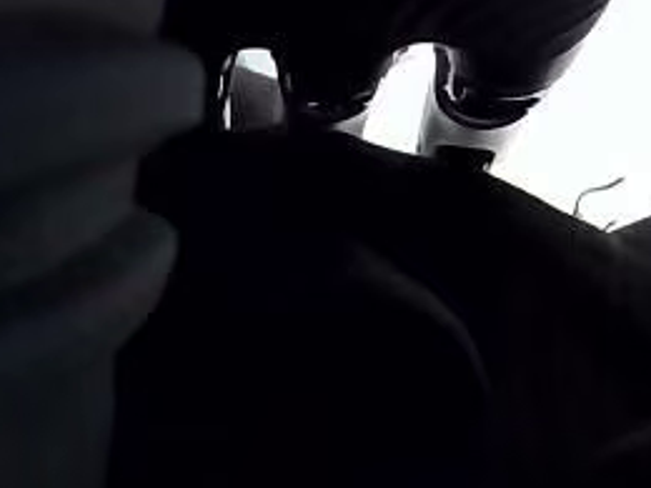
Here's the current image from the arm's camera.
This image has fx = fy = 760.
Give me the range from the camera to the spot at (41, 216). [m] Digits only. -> 0.059
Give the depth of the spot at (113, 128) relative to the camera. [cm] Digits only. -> 6.0
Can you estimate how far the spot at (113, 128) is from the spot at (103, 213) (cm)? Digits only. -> 0.9
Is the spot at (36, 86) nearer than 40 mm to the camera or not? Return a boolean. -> false
